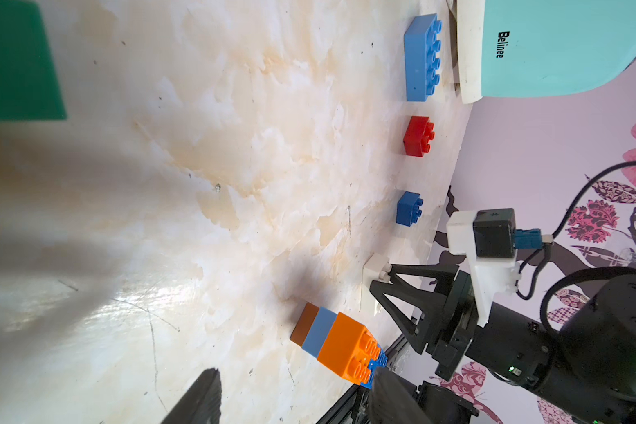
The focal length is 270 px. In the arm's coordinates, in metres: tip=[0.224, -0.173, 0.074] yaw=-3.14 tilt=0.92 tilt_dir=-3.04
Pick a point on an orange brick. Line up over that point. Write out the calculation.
Orange brick: at (351, 346)
Spot straight below the gripper: (190, 314)
Offset right in the picture ≈ 0.066 m
Offset up in the picture ≈ -0.038 m
Picture right, in the arm's axes = (cos(yaw), sin(yaw)) = (cos(-3.14), sin(-3.14)) = (-1.000, -0.002)
Picture up, in the arm's axes = (-sin(yaw), cos(yaw)) = (0.002, -1.000)
Move = offset right × picture right + offset up × picture up = 0.066 × (-1.000, -0.002) + (-0.038) × (0.002, -1.000) = (-0.066, 0.038) m
Target = tip + move = (0.224, -0.173) + (-0.066, 0.038) = (0.158, -0.135) m
Distance to move = √((-0.066)² + 0.038²) = 0.076 m
Lined up before moving (within 0.02 m)? 0.076 ≥ 0.02, so no
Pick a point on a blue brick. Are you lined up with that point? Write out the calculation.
Blue brick: at (422, 43)
Spot straight below the gripper: (190, 314)
Offset right in the picture ≈ 0.239 m
Offset up in the picture ≈ 0.134 m
Picture right, in the arm's axes = (cos(yaw), sin(yaw)) = (cos(-3.14), sin(-3.14)) = (-1.000, -0.002)
Picture up, in the arm's axes = (-sin(yaw), cos(yaw)) = (0.002, -1.000)
Move = offset right × picture right + offset up × picture up = 0.239 × (-1.000, -0.002) + 0.134 × (0.002, -1.000) = (-0.239, -0.134) m
Target = tip + move = (0.224, -0.173) + (-0.239, -0.134) = (-0.015, -0.307) m
Distance to move = √((-0.239)² + (-0.134)²) = 0.274 m
Lined up (within 0.02 m)? 0.274 ≥ 0.02, so no
